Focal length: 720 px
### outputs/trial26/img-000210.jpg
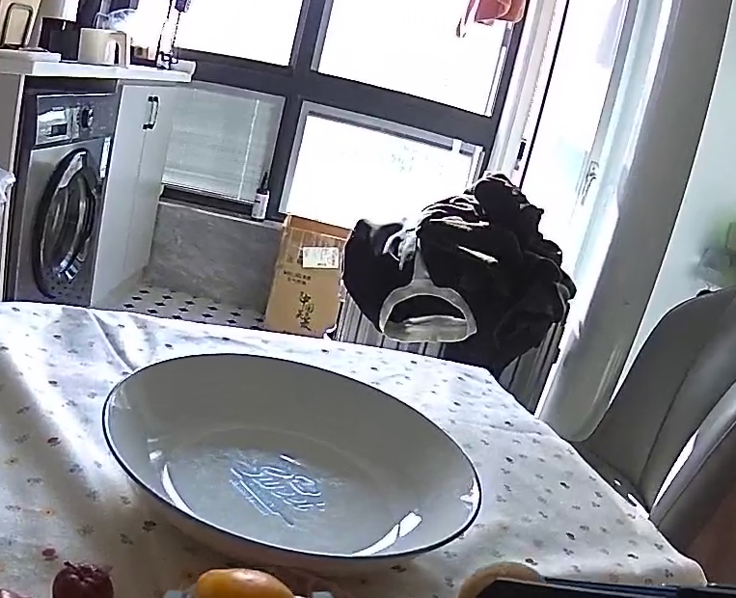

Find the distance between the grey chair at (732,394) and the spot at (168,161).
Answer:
2.44 metres
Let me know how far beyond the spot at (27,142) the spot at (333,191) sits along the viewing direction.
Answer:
1.42 metres
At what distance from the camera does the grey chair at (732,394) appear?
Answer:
1.04 metres
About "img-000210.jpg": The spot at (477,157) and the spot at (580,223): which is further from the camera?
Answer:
the spot at (477,157)
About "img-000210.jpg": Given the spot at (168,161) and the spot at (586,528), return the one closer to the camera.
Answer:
the spot at (586,528)
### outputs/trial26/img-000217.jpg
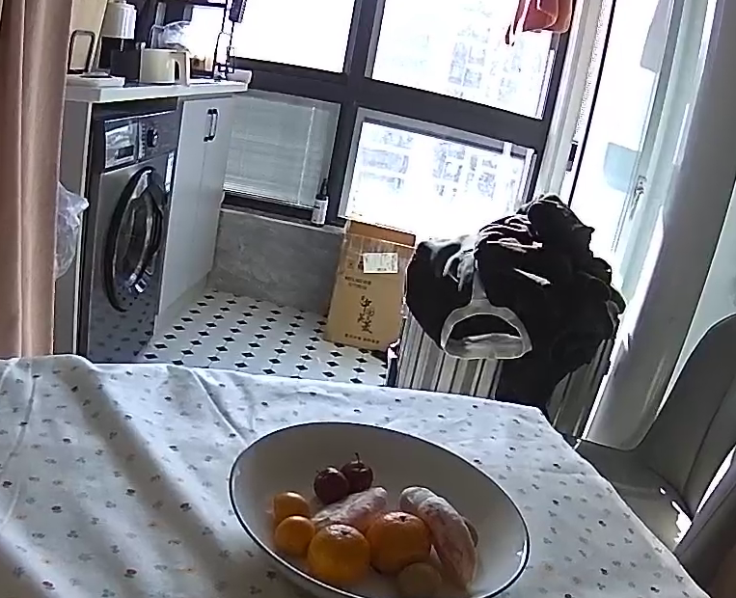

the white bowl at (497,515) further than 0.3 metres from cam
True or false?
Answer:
true
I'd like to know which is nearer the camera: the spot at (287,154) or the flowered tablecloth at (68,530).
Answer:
the flowered tablecloth at (68,530)
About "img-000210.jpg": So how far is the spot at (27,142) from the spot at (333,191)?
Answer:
1.57 metres
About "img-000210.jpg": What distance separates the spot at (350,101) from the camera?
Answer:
2.84 metres
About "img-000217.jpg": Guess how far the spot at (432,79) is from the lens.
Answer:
2.88 metres
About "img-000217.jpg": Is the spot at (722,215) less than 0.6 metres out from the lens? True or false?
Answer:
false
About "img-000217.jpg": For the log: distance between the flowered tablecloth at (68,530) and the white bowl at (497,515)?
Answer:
0.30 metres
